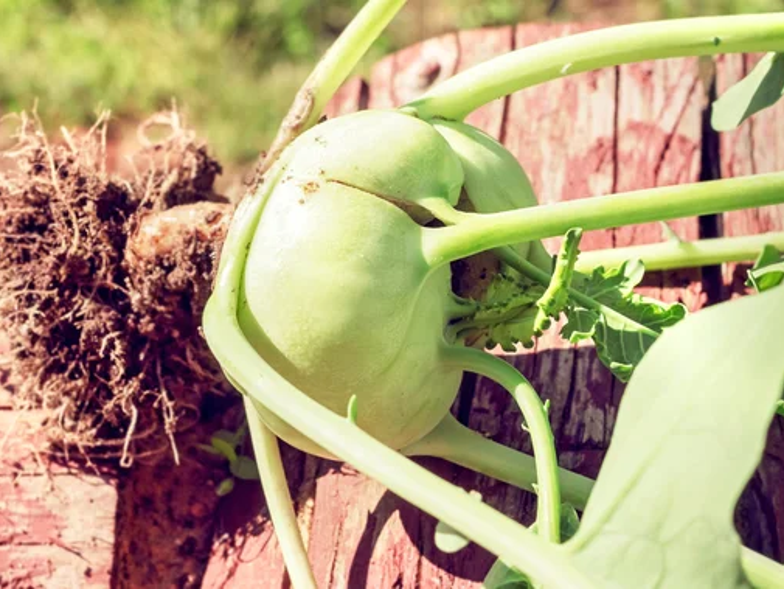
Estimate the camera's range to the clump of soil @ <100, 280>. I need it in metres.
Approximately 0.490 m
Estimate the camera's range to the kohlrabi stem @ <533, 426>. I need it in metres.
Approximately 0.387 m
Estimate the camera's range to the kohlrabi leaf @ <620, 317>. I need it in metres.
Approximately 0.400 m
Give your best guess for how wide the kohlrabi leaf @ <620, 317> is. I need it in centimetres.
Approximately 3.3 cm
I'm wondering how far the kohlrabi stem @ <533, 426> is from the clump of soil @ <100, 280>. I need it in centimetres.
Approximately 17.2 cm
